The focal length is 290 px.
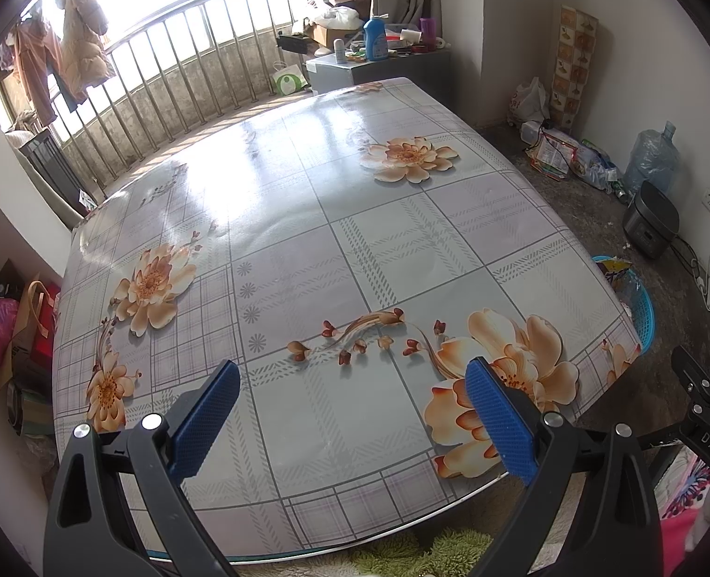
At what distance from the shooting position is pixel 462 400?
158 mm

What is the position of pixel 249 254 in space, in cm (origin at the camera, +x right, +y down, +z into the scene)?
(-9.6, -3.1, 24.7)

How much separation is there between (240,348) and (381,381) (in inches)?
4.16

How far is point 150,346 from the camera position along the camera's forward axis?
0.208 meters

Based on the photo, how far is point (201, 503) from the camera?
0.440 ft

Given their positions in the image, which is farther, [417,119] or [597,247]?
[597,247]

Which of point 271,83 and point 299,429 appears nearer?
point 299,429

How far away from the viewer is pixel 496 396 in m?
0.083

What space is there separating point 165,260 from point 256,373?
0.181 meters

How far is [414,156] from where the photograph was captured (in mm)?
300

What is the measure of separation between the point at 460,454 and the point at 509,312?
10.5 cm

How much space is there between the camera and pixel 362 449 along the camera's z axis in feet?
0.496

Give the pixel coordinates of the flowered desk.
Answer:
(352,247)

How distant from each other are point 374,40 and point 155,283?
1.065m

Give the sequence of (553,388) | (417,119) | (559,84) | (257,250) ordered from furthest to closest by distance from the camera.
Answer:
(559,84) → (417,119) → (257,250) → (553,388)

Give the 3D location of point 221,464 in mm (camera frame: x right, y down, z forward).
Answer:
(-90, 119, 151)

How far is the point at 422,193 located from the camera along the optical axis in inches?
10.39

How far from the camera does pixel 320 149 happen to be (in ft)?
1.083
